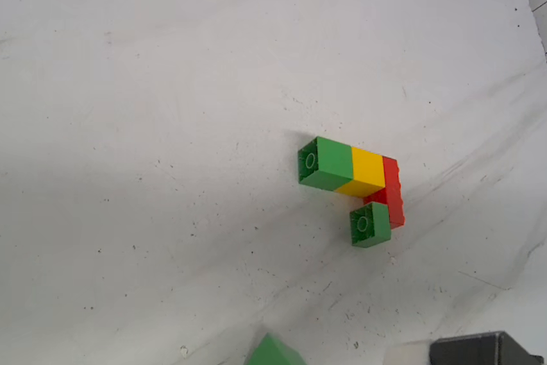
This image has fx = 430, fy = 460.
1. I'm curious how wide the green block at x=326, y=159 is. (in cm) Digits only.
4.8
2. what depth is the green block at x=326, y=159 at
(in cm) Digits only.
37.5
3. What's the camera depth reading for the small green brick at x=368, y=220 (cm)? Digits only.
39.4
